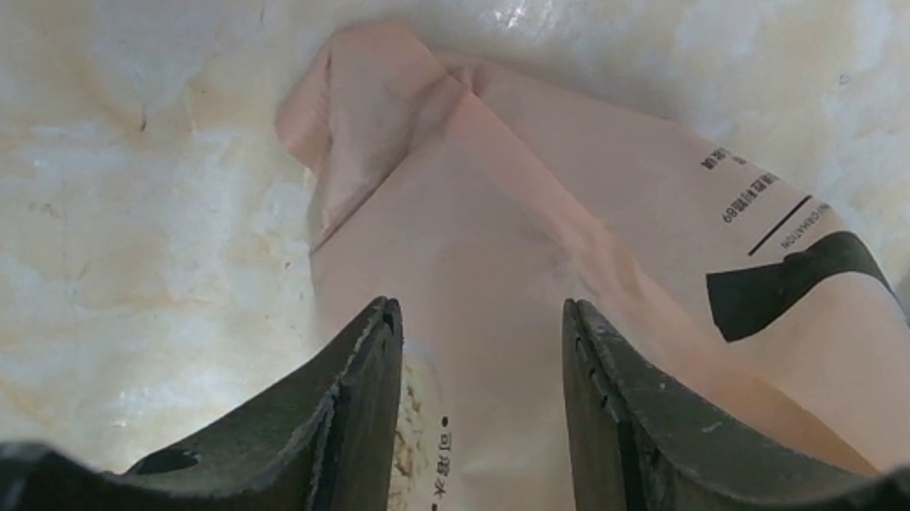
> From the camera's view, which side of the gripper is the black strip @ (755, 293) not on, left or right?
left
> Of left or right, which half of the picture lacks the black strip?
left
